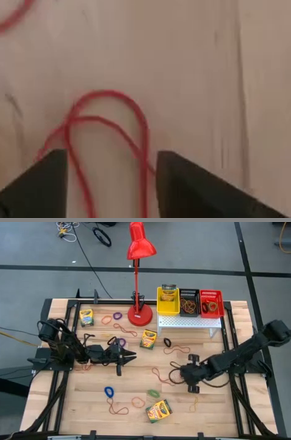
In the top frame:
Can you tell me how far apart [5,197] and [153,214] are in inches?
2.94

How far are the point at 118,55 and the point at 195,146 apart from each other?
1.60 inches

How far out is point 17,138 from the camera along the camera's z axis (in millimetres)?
128

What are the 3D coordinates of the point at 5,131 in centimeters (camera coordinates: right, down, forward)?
(-4.6, 0.8, 12.7)

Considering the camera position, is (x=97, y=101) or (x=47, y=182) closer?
(x=47, y=182)

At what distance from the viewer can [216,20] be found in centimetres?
14.3

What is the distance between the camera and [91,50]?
0.133 metres

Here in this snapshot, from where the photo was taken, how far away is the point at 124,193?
0.136 meters

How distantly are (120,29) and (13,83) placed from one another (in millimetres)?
40

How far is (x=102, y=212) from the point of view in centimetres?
13.4

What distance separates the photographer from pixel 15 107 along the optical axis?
0.418 ft

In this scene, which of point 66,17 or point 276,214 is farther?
point 66,17

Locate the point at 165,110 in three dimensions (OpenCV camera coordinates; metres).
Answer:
(0.006, 0.001, 0.139)

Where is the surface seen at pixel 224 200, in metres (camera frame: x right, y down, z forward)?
(0.014, 0.017, 0.080)

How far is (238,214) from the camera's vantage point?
7.3 cm

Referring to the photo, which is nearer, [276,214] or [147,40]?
[276,214]

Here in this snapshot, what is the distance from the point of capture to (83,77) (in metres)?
0.132

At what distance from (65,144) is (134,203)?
0.101 feet

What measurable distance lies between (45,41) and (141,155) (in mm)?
50

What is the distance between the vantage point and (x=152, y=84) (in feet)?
0.452

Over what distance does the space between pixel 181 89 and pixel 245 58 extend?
25mm
